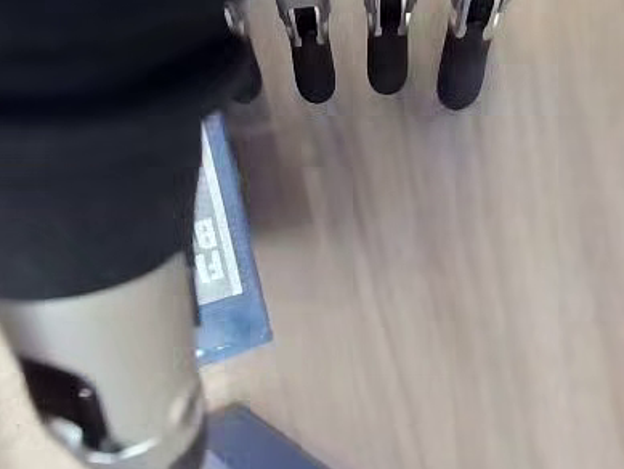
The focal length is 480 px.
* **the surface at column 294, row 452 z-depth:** 30.2 cm
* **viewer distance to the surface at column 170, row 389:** 6.5 cm
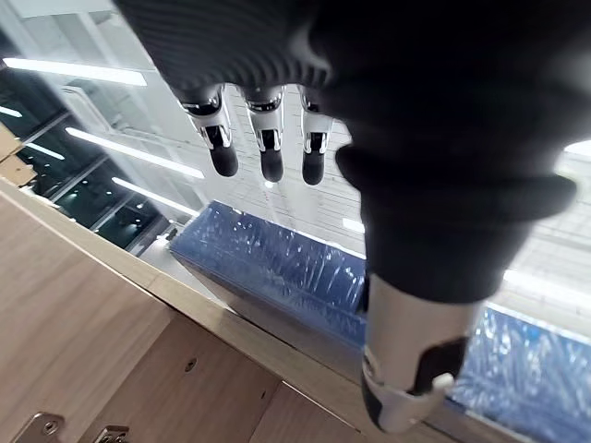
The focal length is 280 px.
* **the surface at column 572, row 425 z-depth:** 9.0 cm
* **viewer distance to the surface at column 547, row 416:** 9.2 cm
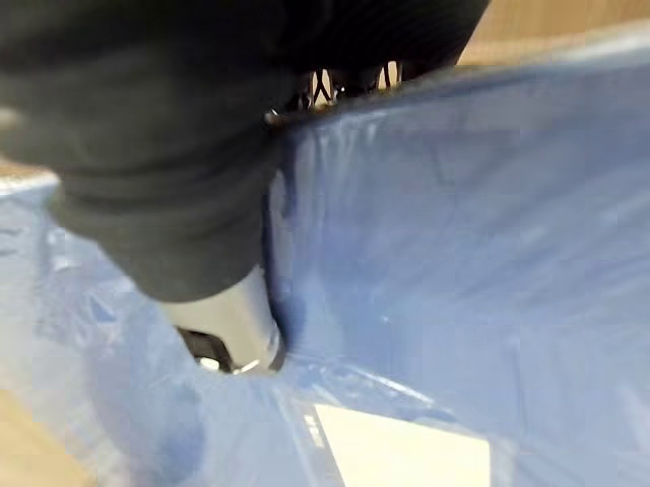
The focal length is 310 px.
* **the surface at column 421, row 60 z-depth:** 8.6 cm
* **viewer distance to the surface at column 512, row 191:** 10.0 cm
